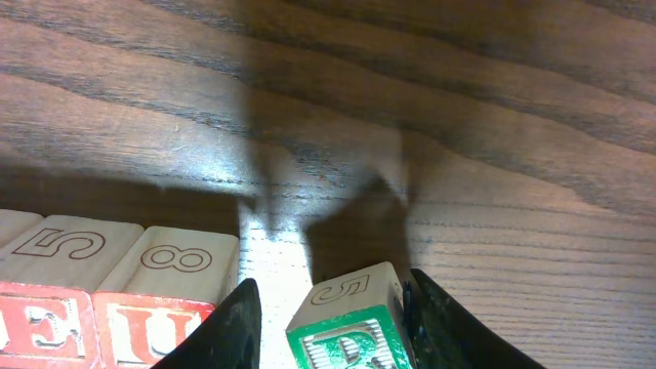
The Euclidean distance from the gripper fingertips to the green-R wooden cube near (344, 329) is 9 mm.
